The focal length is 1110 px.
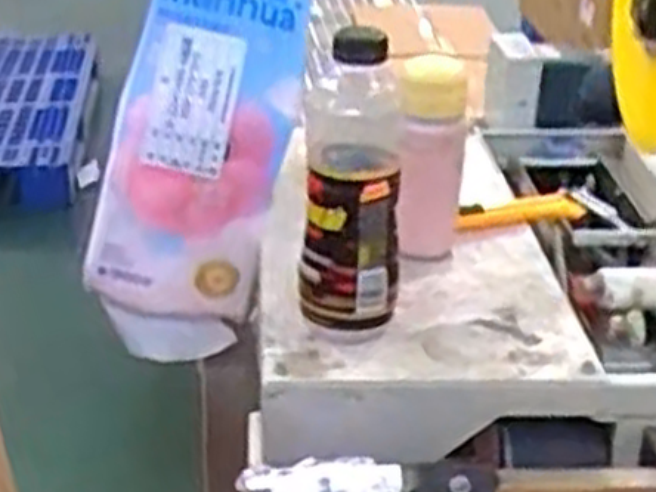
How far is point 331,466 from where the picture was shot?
2.730 feet

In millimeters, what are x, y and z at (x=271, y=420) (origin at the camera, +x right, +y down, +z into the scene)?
(-44, 136, 862)

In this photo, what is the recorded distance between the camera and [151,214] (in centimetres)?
102.1

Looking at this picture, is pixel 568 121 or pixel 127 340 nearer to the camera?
pixel 127 340

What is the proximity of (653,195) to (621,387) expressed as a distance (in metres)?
0.527

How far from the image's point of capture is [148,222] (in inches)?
40.42

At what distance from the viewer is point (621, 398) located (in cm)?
87.1

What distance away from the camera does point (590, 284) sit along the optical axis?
1033mm

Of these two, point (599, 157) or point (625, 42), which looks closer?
point (625, 42)

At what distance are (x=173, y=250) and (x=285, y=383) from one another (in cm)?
24.1

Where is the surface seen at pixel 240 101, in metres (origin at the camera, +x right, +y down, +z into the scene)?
(-0.082, -0.134, 1.027)

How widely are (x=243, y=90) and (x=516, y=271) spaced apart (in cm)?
30.0

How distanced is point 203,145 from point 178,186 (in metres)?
0.048

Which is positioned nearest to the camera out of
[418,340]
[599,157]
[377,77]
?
[377,77]

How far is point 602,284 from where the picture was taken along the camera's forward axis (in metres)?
1.029

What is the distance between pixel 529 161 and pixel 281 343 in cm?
53.9

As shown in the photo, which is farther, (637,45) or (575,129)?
(575,129)

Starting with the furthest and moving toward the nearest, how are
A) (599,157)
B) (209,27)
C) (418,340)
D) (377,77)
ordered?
(599,157) > (209,27) > (418,340) > (377,77)

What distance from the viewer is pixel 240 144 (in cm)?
101.7

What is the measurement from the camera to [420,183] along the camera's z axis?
3.150 feet

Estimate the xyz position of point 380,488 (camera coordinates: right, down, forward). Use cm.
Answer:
(3.8, 17.7, 81.1)

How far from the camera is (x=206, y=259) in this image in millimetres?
1027

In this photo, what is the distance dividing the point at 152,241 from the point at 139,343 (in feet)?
0.378
